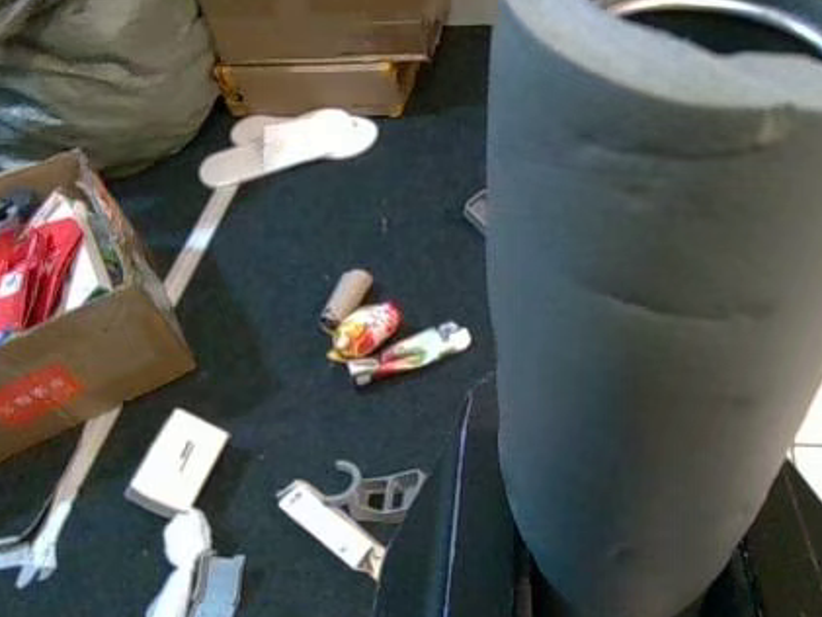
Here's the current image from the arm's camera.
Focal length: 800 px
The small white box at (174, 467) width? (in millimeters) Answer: approx. 72 mm
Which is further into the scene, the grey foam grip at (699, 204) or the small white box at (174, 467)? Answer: the small white box
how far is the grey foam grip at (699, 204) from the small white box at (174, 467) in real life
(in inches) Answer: approx. 38.3 in
